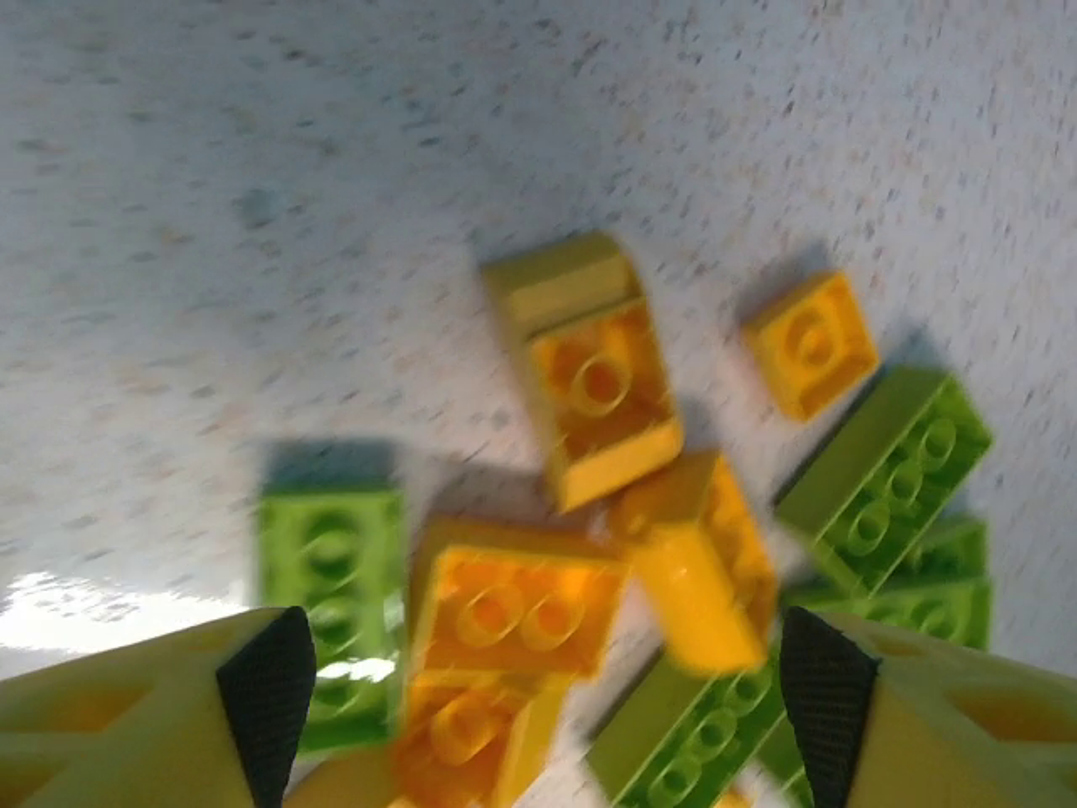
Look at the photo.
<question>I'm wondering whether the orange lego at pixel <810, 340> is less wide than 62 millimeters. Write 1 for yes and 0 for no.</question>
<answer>1</answer>
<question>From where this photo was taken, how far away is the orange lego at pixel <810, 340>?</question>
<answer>It's 18.3 centimeters away.</answer>
